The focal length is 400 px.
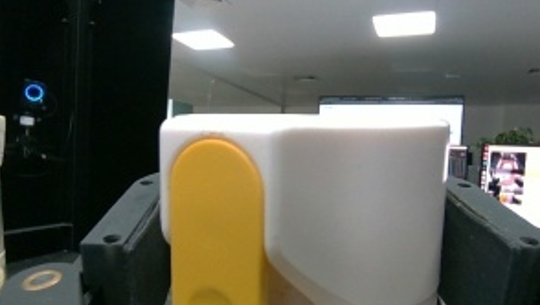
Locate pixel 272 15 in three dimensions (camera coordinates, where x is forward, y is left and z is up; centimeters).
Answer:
(371.1, -2.2, 124.6)

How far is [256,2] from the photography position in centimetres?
351.5

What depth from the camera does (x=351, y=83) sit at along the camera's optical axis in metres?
5.221

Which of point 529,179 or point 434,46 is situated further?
point 434,46

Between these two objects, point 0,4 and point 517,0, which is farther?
point 517,0

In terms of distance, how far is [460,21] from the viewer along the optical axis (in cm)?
363.5

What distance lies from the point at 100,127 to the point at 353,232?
4.951ft

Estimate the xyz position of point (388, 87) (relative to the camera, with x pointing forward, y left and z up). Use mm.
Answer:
(5242, -1527, 838)

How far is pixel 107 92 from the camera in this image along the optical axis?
145.4 centimetres

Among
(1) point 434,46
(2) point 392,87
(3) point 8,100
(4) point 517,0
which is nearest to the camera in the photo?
(3) point 8,100

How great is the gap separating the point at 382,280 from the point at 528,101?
20.452ft

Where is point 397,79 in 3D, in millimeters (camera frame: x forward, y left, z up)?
(5022, -1575, 893)

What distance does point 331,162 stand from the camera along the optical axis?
61 millimetres

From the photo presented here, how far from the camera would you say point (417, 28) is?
3.783 m

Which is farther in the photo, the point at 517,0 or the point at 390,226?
the point at 517,0

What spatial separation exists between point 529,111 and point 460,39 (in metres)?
2.088

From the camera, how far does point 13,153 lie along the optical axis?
3.871 feet

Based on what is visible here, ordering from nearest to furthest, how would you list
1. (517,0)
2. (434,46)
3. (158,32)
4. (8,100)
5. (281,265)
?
(281,265) < (8,100) < (158,32) < (517,0) < (434,46)

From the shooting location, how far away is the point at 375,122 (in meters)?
0.065

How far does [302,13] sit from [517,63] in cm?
245.1

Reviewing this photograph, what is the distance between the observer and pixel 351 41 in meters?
4.090

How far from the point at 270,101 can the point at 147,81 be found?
435.5 cm

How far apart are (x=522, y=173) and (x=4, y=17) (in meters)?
1.872
